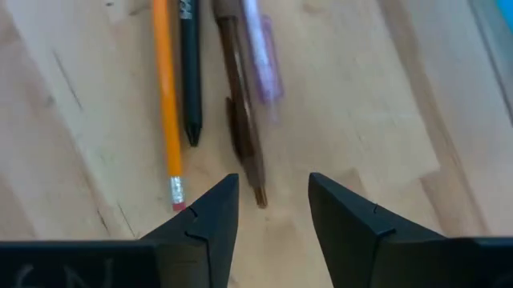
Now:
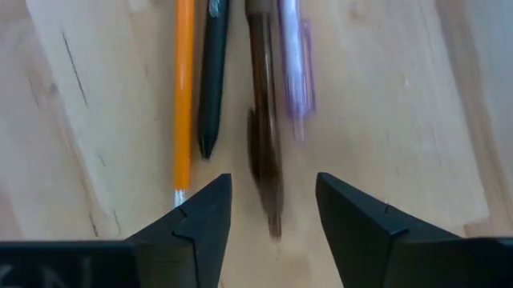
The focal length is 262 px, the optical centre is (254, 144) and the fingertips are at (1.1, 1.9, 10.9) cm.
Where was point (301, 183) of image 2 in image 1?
[279, 157]
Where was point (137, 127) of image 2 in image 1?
[130, 126]
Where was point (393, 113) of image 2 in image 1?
[351, 90]
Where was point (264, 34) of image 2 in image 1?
[232, 35]
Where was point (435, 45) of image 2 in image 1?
[379, 28]
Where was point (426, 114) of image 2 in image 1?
[378, 89]
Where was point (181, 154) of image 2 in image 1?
[172, 144]
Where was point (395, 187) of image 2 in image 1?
[360, 156]
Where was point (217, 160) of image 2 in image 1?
[204, 145]
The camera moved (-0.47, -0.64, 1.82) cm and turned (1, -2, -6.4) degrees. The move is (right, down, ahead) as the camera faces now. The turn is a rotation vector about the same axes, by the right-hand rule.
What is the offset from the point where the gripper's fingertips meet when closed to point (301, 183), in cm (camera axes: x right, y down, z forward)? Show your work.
Same point in image 1: (279, 157)
Lens distortion: small
With the camera's turn undone = (279, 157) rotated by (-1, 2, 6.4) degrees = (286, 165)
Shift in y = 165 − 183 = -18 px
Pixels from centre = 165 − 144 = 21 px
Depth = (focal length × move down − pixels from centre × move ahead) ÷ shift = (262 × (-0.64) − 21 × 1.82) ÷ (-18) = (-167.68 − 38.22) ÷ (-18) = -205.9 ÷ (-18) = 11.4 cm
Right of the camera = (x − centre x) × depth ÷ focal length = (301 − 254) × 11.4 ÷ 262 = 2.0 cm
Down from the camera = (y − centre y) × depth ÷ focal length = (183 − 144) × 11.4 ÷ 262 = 1.7 cm
Offset = (right, down, depth) − fingertips = (2.0, 1.7, 11.4) − (1.1, 1.9, 10.9) = (0.9, -0.2, 0.5) cm
Would closing now pinch that exact spot? maybe
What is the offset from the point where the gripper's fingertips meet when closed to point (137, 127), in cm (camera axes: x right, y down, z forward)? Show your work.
Same point in image 1: (130, 126)
Lens distortion: small
With the camera's turn undone = (130, 126) rotated by (-1, 2, 6.4) degrees = (144, 118)
Shift in y = 118 − 127 = -9 px, too small to triangulate
Estimated depth ≈ 12.3 cm
Right of the camera = (x − centre x) × depth ÷ focal length = (137 − 254) × 12.3 ÷ 262 = -5.5 cm
Down from the camera = (y − centre y) × depth ÷ focal length = (127 − 144) × 12.3 ÷ 262 = -0.8 cm
Offset = (right, down, depth) − fingertips = (-5.5, -0.8, 12.3) − (1.1, 1.9, 10.9) = (-6.6, -2.7, 1.4) cm
Would closing now pinch that exact spot? no
